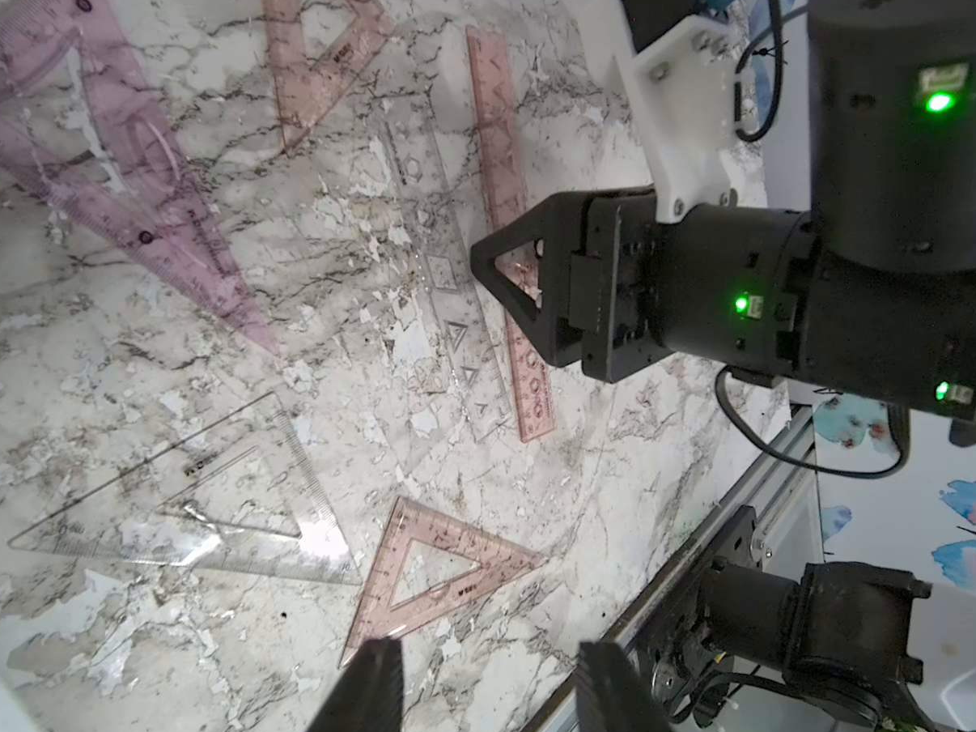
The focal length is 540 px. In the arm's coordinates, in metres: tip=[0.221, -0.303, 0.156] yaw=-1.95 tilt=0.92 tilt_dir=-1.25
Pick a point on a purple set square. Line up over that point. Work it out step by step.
Purple set square: at (82, 139)
Going straight down, the gripper lands at: (208, 529)
Gap right in the image ~ -0.040 m
Gap up in the image ~ 0.120 m
Image right, in the arm's axes = (cos(yaw), sin(yaw)) = (cos(-1.95), sin(-1.95)) = (-0.370, -0.929)
Image up, in the arm's axes = (-sin(yaw), cos(yaw)) = (0.929, -0.370)
Move = gap right * image right + gap up * image up = -0.040 * (-0.370, -0.929) + 0.120 * (0.929, -0.370) = (0.126, -0.007) m
New position = tip + move = (0.221, -0.303) + (0.126, -0.007) = (0.347, -0.310) m
Distance to move = sqrt(0.126**2 + (-0.007)**2) = 0.126 m
Lined up before the move (within 0.02 m)? 0.126 >= 0.02, so no
